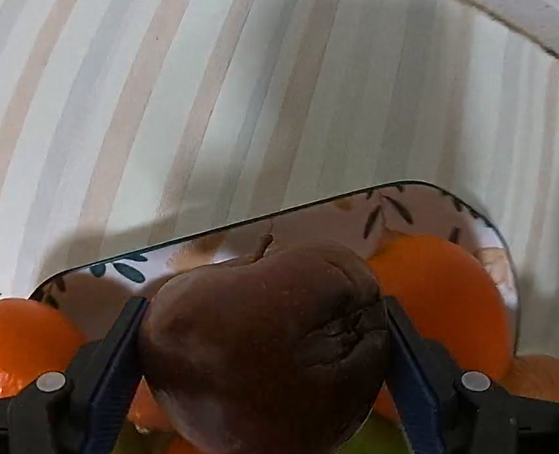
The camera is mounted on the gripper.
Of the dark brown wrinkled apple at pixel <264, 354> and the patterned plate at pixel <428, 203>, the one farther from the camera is the patterned plate.
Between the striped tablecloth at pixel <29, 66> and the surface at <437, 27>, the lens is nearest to the striped tablecloth at pixel <29, 66>.
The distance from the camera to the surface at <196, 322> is 8.6 centimetres.
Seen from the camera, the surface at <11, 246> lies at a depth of 17.9 centimetres.
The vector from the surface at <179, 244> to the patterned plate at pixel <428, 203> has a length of 12.1 centimetres.
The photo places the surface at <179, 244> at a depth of 16.6 centimetres.
